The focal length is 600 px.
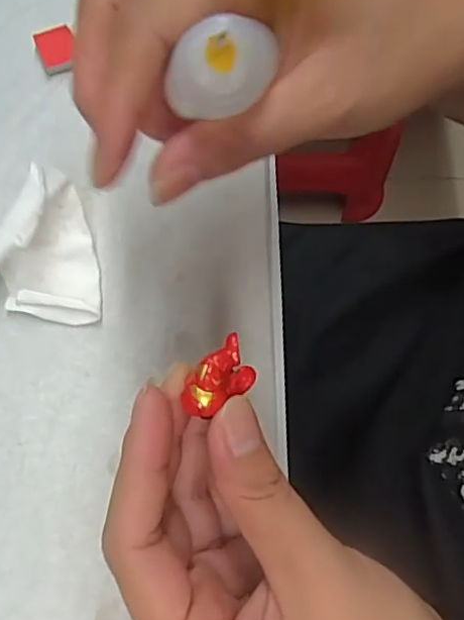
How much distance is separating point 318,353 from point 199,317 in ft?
0.333

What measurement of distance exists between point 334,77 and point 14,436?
16.2 centimetres

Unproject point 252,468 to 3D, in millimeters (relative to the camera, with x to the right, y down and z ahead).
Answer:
(5, 42, 158)

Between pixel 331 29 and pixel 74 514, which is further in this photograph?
pixel 74 514

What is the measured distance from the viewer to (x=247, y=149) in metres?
0.167

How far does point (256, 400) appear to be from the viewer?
0.230 metres

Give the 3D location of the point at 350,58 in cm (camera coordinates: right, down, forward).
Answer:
(3.0, -6.5, 16.3)

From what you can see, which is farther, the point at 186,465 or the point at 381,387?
the point at 381,387

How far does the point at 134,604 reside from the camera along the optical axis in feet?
0.477

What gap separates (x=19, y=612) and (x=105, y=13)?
190mm

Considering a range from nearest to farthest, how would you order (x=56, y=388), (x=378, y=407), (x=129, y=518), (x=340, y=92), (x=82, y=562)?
(x=129, y=518) → (x=340, y=92) → (x=82, y=562) → (x=56, y=388) → (x=378, y=407)

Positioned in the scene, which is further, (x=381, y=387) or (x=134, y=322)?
(x=381, y=387)

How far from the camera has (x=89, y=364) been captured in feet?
0.751

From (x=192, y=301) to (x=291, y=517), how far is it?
107 millimetres

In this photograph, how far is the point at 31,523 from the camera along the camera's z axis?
0.207m

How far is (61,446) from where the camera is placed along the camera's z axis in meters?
0.218

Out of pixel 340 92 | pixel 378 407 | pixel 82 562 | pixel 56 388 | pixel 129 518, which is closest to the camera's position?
pixel 129 518

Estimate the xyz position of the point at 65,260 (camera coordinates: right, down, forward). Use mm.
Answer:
(-67, -20, 236)

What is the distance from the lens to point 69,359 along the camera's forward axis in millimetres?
229

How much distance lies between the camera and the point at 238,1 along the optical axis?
0.151 metres

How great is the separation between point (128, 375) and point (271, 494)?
9.1cm

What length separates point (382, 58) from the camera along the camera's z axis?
16.6cm
